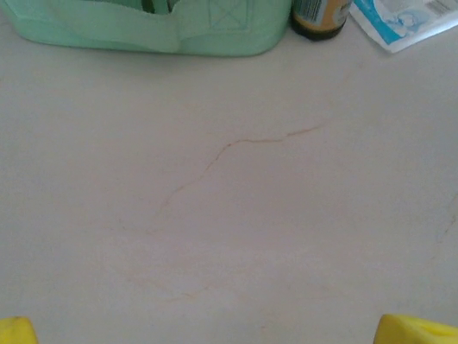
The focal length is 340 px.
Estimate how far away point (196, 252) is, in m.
0.228
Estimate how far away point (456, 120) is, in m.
0.242
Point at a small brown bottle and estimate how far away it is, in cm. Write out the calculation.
Location: (316, 19)
Edge pixels: (290, 20), (345, 20)
Size in the image = 345 - 290 = 55 px
Actual size ~ 4.2 cm
Distance = focal length * actual size / size in the image = 340 * 4.2 / 55 = 26.0 cm
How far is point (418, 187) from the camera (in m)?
0.229
